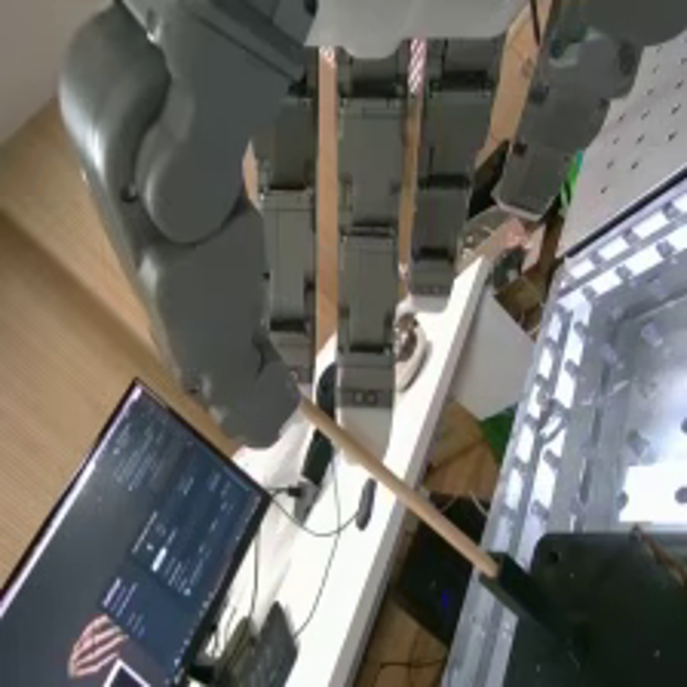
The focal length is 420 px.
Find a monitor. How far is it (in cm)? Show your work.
Pixel: (133, 568)
Edges: (47, 518), (210, 621)
Span in pixels = √((210 − 47)² + (621 − 518)²) = 193 px
Physical span ≈ 32.8 cm
Distance = focal length × physical span / span in pixels = 420 × 32.8 / 193 = 71.4 cm
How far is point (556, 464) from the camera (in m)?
0.239
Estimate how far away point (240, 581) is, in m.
1.011
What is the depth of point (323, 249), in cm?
312.7
